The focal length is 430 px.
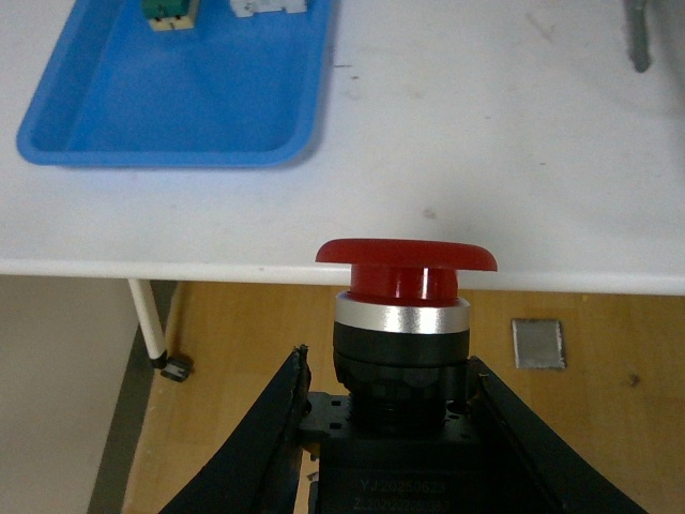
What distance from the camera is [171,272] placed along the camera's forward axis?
339mm

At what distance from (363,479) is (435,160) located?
307mm

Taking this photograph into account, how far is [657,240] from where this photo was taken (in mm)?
305

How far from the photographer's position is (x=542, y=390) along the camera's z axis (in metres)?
1.035

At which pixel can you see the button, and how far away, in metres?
[406, 322], 0.082 metres

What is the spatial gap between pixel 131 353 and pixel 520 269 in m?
1.038

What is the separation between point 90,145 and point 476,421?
0.436 m

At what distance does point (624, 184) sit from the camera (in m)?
0.324

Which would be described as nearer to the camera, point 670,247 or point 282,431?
point 282,431

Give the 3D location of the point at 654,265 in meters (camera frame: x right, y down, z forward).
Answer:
(0.221, 0.001, 0.299)

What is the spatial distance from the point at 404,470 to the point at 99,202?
39.0cm

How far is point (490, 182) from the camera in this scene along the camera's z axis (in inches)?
13.24

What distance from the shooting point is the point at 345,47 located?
0.401 meters

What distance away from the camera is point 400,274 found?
85 mm

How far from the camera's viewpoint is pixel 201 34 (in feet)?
1.406

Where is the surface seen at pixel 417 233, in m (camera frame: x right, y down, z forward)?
(0.058, -0.022, 0.329)

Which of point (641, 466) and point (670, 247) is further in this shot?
point (641, 466)

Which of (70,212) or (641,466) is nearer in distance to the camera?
(70,212)
